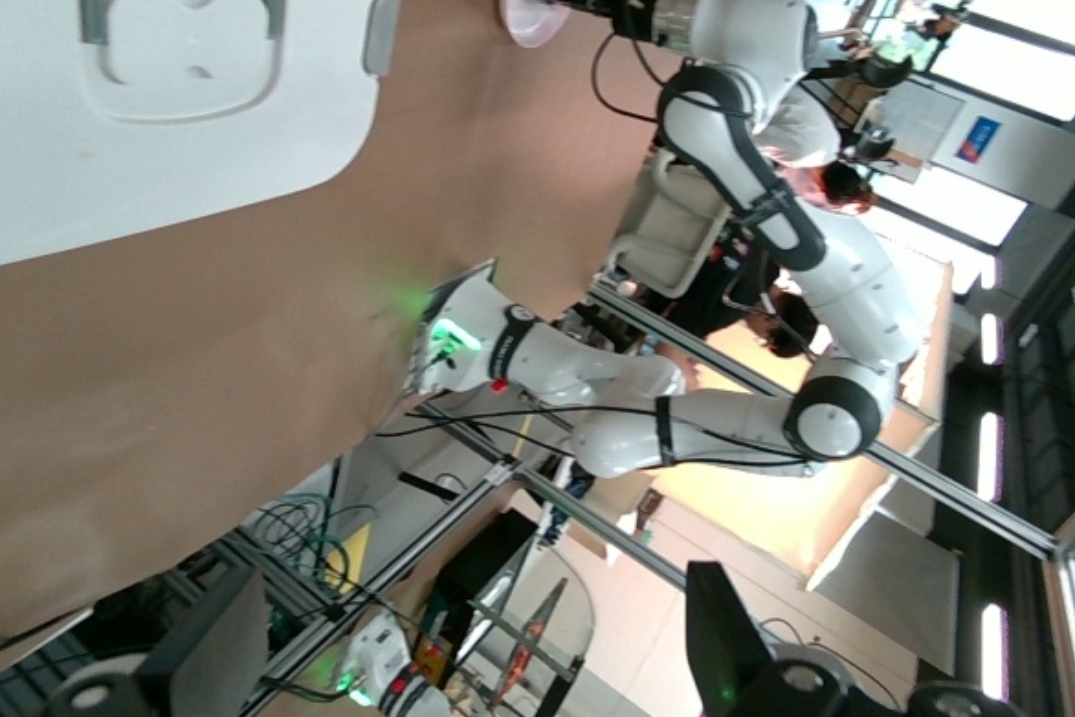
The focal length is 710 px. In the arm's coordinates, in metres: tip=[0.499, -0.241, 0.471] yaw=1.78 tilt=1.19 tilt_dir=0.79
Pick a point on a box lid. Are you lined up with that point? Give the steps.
Box lid: at (171, 41)
Going straight down, the gripper lands: left of the picture
Error right in the picture ≈ 0.138 m
Error up in the picture ≈ -0.066 m
Picture right, in the arm's axes = (cos(yaw), sin(yaw)) = (cos(1.78), sin(1.78)) = (-0.208, 0.978)
Picture up, in the arm's axes = (-sin(yaw), cos(yaw)) = (-0.978, -0.208)
Move = error right × picture right + error up × picture up = 0.138 × (-0.208, 0.978) + (-0.066) × (-0.978, -0.208) = (0.036, 0.149) m
New position = tip + move = (0.499, -0.241) + (0.036, 0.149) = (0.535, -0.092) m
Distance to move = √(0.036² + 0.149²) = 0.153 m
Lined up (within 0.02 m)? 0.153 ≥ 0.02, so no
